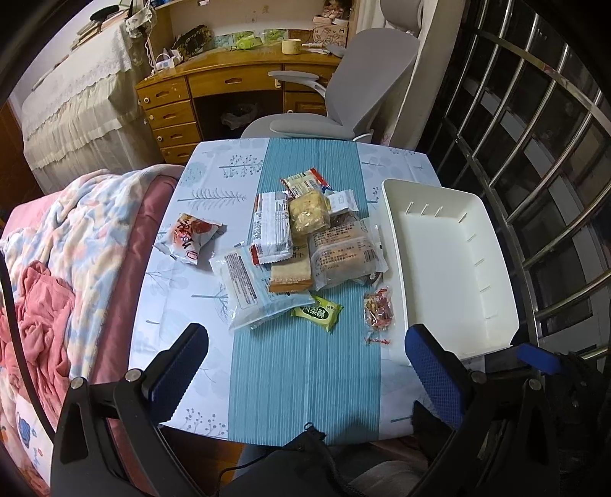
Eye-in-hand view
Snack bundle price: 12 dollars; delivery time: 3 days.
> More than 10 cm between the camera and the spot at [343, 254]? Yes or no?
yes
> Quick one: depth of the spot at [183, 306]? No need to be exact. Tell me briefly.
Around 36 cm.
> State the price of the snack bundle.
12 dollars.
> Can you tell if the white bin at [450, 267] is closer to the camera than the green packet at [317, 313]? Yes or no?
no
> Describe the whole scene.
A table with a pale printed cover and a blue strip down its middle holds a pile of packaged items beside a tub. A bed with a patterned blanket is on the left, and a wooden desk stands at the back. Metal bars cover a dark window on the right, and black gripper parts show at the bottom.
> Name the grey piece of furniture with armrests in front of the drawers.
An office chair.
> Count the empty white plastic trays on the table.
There is one empty white plastic tray.
